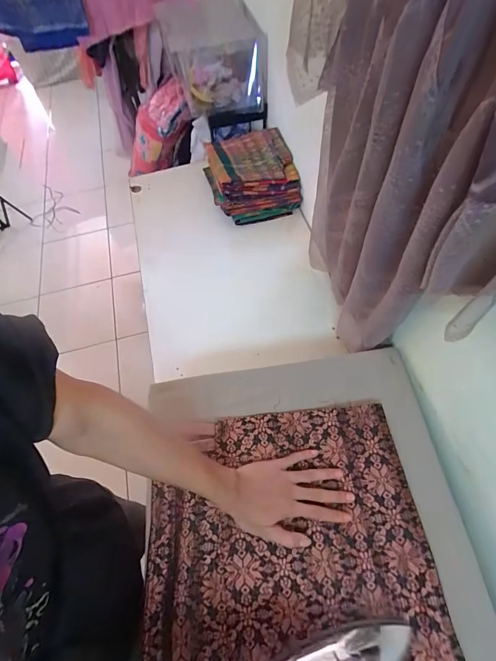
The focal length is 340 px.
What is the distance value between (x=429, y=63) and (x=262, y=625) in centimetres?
70.1

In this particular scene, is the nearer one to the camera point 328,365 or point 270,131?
point 328,365

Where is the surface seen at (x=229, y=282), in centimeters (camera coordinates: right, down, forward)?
(-6.0, -15.2, 105.8)

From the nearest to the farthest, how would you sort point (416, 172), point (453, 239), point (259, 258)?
point (453, 239) → point (416, 172) → point (259, 258)

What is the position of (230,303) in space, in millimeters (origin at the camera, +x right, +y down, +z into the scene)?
(-55, -84, 1046)

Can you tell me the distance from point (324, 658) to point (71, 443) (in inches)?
16.79

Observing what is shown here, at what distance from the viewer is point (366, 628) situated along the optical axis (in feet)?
1.483

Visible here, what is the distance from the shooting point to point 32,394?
290mm

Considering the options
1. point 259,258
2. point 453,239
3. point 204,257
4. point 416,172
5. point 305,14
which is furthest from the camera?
point 204,257

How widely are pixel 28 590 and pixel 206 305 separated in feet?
2.694

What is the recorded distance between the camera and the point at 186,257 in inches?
44.07

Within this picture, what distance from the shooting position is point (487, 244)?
1.151ft

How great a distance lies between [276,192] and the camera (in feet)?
3.294

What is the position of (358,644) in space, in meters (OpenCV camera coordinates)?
(0.145, 0.413, 0.442)

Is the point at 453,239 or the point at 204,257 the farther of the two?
the point at 204,257

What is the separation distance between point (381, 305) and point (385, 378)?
5.78 inches

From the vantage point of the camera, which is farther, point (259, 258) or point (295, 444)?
point (259, 258)

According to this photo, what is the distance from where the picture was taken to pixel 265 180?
0.988 meters

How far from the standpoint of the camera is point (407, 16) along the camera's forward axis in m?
0.356

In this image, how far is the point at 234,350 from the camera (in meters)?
0.870

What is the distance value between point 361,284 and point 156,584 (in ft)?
1.937

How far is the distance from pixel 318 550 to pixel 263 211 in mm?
876

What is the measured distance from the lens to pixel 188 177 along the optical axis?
1.220m
